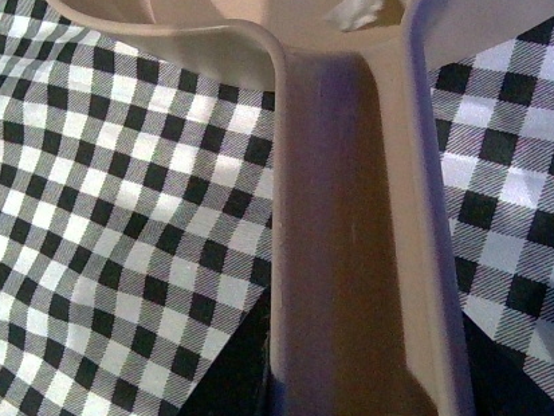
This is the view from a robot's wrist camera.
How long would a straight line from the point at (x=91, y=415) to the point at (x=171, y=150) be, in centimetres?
10.7
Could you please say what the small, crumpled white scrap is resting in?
The white scrap is in the wide part of the beige dustpan.
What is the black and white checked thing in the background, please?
A piece of cloth
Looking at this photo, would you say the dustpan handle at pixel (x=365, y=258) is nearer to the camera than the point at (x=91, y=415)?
Yes
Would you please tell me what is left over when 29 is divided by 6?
Five
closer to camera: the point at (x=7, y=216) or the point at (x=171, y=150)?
point at (x=171, y=150)
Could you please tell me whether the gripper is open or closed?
I can't tell from this photo, as the gripper's jaws aren't clearly visible.
